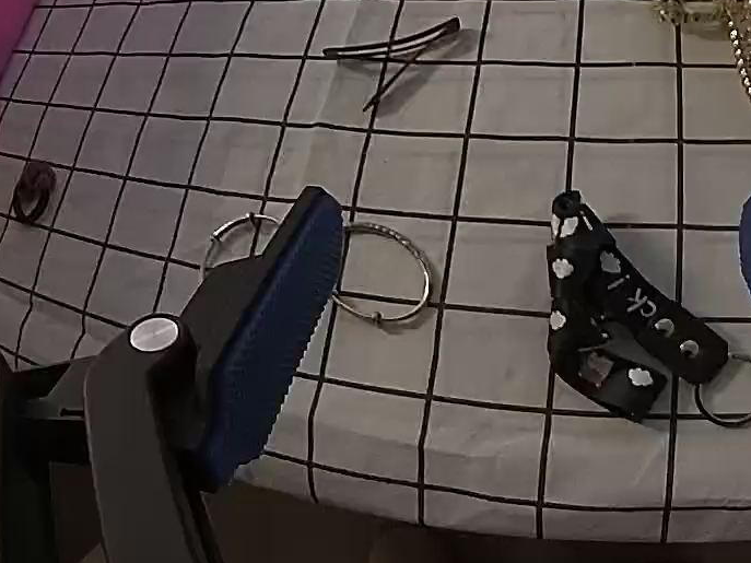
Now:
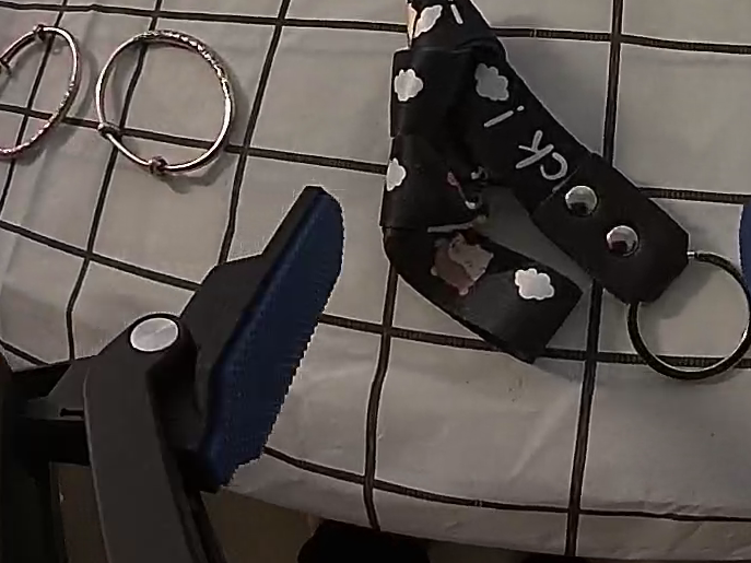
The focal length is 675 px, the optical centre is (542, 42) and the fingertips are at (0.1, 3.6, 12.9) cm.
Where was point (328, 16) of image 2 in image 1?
[489, 215]
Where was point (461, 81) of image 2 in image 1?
[593, 264]
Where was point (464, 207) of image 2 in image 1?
[599, 336]
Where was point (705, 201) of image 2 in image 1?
[738, 323]
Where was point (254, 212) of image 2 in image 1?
[452, 347]
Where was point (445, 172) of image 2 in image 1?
[587, 317]
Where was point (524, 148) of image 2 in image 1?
[631, 299]
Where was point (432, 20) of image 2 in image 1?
[572, 227]
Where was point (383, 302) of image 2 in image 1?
[545, 393]
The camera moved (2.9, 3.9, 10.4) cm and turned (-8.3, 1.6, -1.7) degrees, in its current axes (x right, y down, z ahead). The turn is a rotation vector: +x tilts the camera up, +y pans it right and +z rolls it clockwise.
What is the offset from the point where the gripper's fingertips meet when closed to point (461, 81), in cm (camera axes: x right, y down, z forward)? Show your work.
Same point in image 1: (593, 264)
Lens distortion: small
Without the rotation = (593, 264) rotated by (8.3, -1.6, 1.7) degrees = (568, 161)
Shift in x = 568 - 461 = 107 px
Pixels from centre = 568 - 542 = 26 px
Depth = (focal length * move right - pixels from centre * move ahead) / shift = (675 * 2.9 - 26 * 10.4) / 107 = (1957.5 - 270.4) / 107 = 1687.1 / 107 = 15.8 cm
Right of the camera = (x - centre x) * depth / focal length = (461 - 542) * 15.8 / 675 = -1.9 cm
Down from the camera = (y - centre y) * depth / focal length = (81 - 42) * 15.8 / 675 = 0.9 cm
Offset = (right, down, depth) - fingertips = (-1.9, 0.9, 15.8) - (0.1, 3.6, 12.9) = (-2.0, -2.7, 2.9) cm
Would the fingertips close on that exact spot? no
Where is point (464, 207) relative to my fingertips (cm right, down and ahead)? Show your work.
Same point in image 1: (599, 336)
Lens distortion: too large to triangulate
Depth by eye ~ 13.9 cm
Right of the camera = (x - centre x) * depth / focal length = (464 - 542) * 13.9 / 675 = -1.6 cm
Down from the camera = (y - centre y) * depth / focal length = (207 - 42) * 13.9 / 675 = 3.4 cm
Offset = (right, down, depth) - fingertips = (-1.6, 3.4, 13.9) - (0.1, 3.6, 12.9) = (-1.7, -0.2, 1.0) cm
Would the fingertips close on that exact spot? maybe
